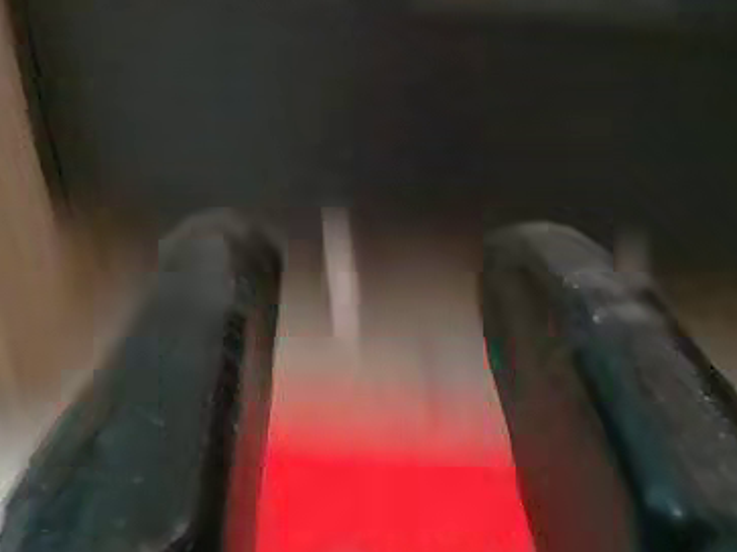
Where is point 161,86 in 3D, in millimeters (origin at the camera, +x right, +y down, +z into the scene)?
(-229, -209, 888)

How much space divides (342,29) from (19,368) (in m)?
0.568

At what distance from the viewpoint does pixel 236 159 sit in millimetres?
928

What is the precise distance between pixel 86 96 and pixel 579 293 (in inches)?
36.29

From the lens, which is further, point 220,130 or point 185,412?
point 220,130

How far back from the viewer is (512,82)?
0.842 metres

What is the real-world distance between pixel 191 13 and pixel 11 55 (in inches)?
8.73

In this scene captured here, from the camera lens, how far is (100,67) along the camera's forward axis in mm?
884

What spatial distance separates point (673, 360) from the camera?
0.216 feet

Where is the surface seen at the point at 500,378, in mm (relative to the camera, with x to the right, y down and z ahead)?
(15, 12, 98)

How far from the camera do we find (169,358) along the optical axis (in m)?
0.065

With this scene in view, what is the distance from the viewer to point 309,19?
2.712 feet

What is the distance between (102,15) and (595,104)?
0.527m

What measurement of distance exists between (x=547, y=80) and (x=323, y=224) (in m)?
0.304

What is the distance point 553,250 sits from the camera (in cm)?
8.3

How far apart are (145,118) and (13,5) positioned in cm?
18.1

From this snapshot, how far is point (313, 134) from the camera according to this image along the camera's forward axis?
0.899 meters

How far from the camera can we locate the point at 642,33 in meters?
0.802

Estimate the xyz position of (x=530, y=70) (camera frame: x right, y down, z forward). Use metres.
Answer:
(0.165, -0.211, 0.833)
